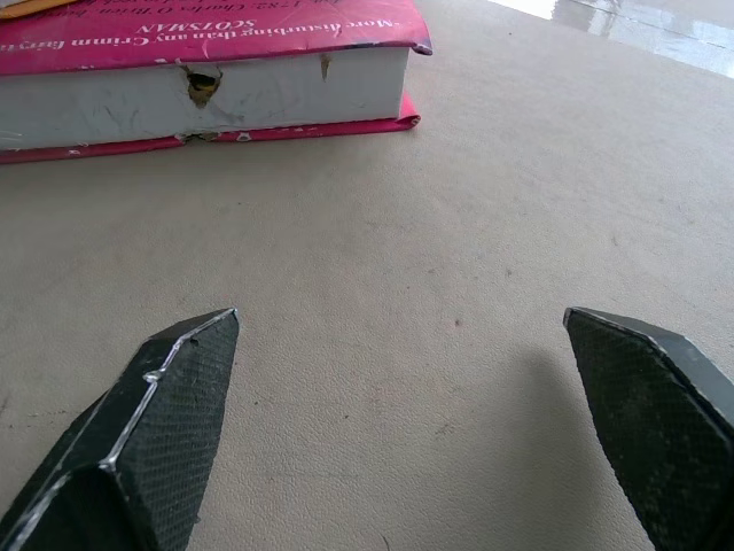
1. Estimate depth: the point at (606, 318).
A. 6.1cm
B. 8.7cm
B.
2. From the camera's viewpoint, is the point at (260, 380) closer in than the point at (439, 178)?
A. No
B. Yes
B.
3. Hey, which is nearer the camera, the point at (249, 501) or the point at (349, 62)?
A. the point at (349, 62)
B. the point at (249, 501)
B.
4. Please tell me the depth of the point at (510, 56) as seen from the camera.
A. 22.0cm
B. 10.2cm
A.
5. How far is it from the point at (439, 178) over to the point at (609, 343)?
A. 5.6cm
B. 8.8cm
B.
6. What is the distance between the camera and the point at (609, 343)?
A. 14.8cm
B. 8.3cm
B.
